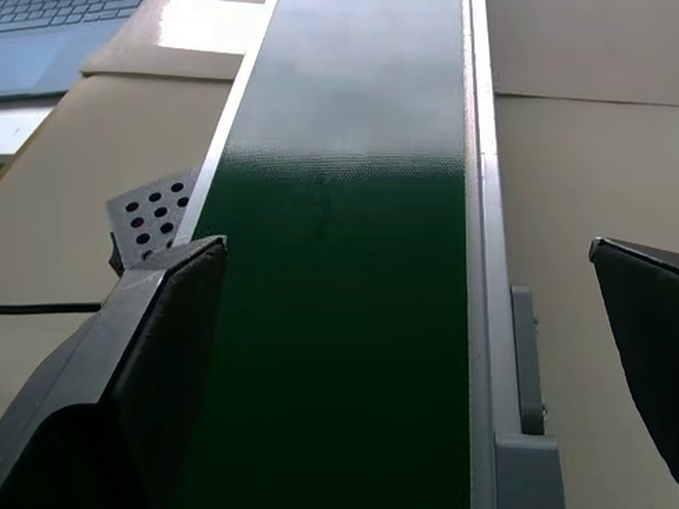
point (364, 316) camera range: 14.5 centimeters.
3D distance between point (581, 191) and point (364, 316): 12.2 centimeters.
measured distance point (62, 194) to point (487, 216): 19.6 centimeters.
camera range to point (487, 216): 15.1 centimeters.
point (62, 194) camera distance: 25.3 centimeters.
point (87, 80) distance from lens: 30.4 centimeters.
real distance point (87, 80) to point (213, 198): 18.4 centimeters.
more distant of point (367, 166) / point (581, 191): Point (581, 191).
